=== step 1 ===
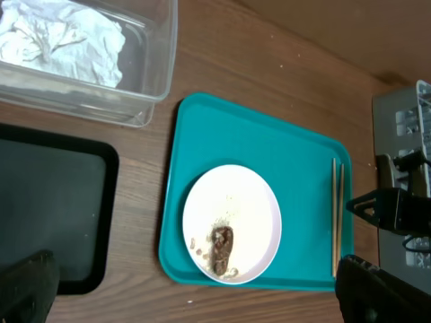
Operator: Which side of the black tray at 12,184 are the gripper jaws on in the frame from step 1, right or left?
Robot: right
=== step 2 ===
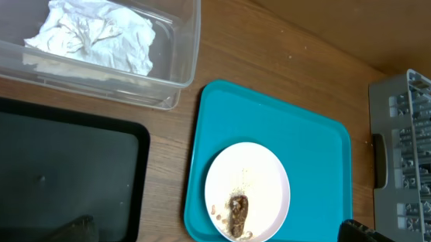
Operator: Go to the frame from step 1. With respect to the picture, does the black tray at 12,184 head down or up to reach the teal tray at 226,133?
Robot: up
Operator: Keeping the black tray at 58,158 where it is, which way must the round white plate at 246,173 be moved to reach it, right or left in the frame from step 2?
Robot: left
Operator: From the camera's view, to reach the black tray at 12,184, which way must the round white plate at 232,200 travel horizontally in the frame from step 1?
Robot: left
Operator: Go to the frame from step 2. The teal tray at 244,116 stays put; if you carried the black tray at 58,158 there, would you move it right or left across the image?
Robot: right
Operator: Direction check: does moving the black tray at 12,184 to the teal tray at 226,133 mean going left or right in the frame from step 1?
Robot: right
